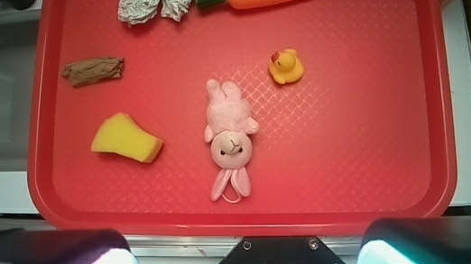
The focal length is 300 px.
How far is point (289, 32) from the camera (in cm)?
30.0
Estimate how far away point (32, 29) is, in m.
0.32
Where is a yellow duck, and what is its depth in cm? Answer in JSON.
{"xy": [285, 67], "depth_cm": 27.5}
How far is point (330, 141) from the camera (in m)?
0.29
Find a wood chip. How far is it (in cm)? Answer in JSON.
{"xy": [94, 72], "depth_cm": 28.7}
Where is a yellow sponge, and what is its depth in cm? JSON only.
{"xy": [126, 139], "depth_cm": 26.4}
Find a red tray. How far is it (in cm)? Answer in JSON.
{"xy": [379, 173], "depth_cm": 28.2}
